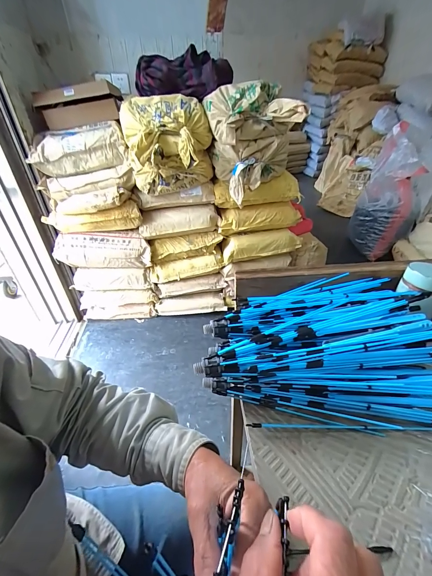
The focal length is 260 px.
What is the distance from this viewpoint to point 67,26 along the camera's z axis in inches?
48.23

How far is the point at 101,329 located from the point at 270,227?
111.3 centimetres

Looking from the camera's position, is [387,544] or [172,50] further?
[172,50]

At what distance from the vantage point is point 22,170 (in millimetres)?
1100

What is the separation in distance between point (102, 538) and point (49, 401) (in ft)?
0.896

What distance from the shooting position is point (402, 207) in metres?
1.814

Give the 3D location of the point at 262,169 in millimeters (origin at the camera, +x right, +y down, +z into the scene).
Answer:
(210, -536, 1184)

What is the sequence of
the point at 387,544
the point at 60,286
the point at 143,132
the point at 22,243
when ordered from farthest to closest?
the point at 60,286
the point at 22,243
the point at 143,132
the point at 387,544

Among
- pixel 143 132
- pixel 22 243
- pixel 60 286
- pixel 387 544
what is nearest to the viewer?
pixel 387 544

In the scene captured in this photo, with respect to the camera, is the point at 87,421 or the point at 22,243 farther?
the point at 22,243

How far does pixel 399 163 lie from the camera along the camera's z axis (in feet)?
5.749

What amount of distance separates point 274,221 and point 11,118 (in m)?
1.175

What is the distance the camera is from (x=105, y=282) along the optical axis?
4.665ft

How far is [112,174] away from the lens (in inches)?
46.08

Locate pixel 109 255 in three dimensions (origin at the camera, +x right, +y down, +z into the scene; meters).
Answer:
(-0.536, -0.162, 1.314)

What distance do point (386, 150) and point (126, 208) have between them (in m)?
1.889

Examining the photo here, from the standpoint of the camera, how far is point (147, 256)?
134.9 cm

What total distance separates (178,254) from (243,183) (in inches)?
19.14

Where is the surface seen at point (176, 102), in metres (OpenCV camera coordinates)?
(-0.161, -0.760, 1.071)

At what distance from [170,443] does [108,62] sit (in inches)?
66.36

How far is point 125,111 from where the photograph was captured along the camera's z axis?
1.087 metres

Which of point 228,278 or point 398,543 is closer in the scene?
point 398,543

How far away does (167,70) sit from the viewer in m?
1.063
